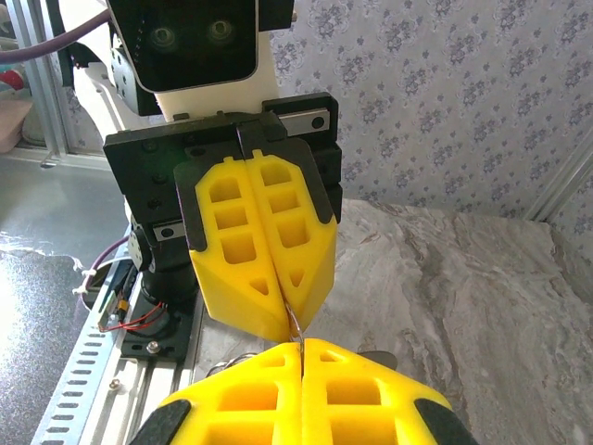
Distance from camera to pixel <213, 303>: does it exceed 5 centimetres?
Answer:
Yes
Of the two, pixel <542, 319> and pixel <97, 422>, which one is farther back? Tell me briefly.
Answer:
Of pixel <542, 319> and pixel <97, 422>, the camera is farther from pixel <542, 319>.
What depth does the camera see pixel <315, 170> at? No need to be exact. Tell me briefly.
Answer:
The camera sees pixel <315, 170> at a depth of 14 centimetres.
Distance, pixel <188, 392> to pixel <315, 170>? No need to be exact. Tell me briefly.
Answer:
Between pixel <188, 392> and pixel <315, 170>, the distance is 9 centimetres.
